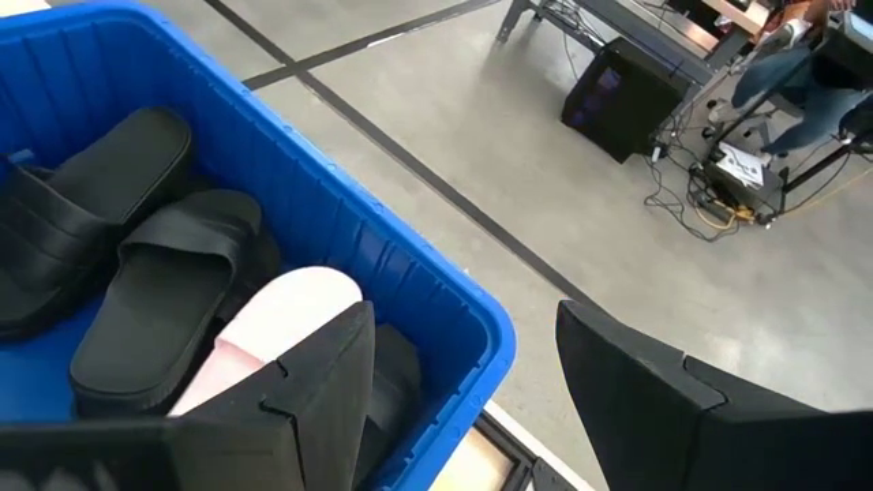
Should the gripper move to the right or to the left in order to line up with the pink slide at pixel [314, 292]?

Left.

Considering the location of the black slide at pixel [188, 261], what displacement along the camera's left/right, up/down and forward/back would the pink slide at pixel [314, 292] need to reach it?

12.3 cm left; 3.2 cm up; 1.1 cm back.

